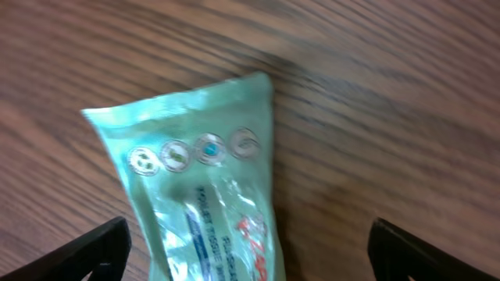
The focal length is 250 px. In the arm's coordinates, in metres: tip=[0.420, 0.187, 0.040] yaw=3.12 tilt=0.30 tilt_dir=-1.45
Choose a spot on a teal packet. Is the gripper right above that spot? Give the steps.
Teal packet: at (186, 139)
Spot straight below the gripper: (249, 208)
Error right in the picture ≈ -0.029 m
Error up in the picture ≈ 0.031 m
Picture right, in the arm's axes = (cos(yaw), sin(yaw)) = (cos(3.12), sin(3.12)) = (-1.000, 0.022)
Picture up, in the arm's axes = (-sin(yaw), cos(yaw)) = (-0.022, -1.000)
Move = error right × picture right + error up × picture up = -0.029 × (-1.000, 0.022) + 0.031 × (-0.022, -1.000) = (0.028, -0.032) m
Target = tip + move = (0.420, 0.187) + (0.028, -0.032) = (0.448, 0.155) m
Length of the move = √(0.028² + (-0.032)²) = 0.043 m
Lined up (within 0.02 m)? 0.043 ≥ 0.02, so no
